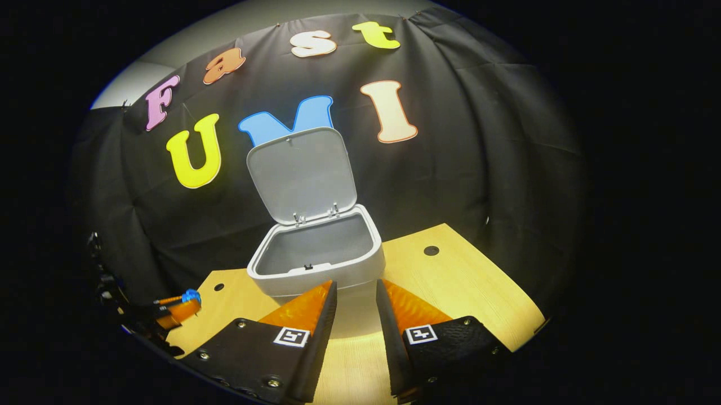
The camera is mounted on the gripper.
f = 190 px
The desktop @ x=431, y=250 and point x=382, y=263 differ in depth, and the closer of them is point x=382, y=263.
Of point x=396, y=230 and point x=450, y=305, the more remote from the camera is point x=396, y=230.
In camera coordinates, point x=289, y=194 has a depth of 0.356 meters.
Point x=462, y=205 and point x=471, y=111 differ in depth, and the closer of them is point x=471, y=111.
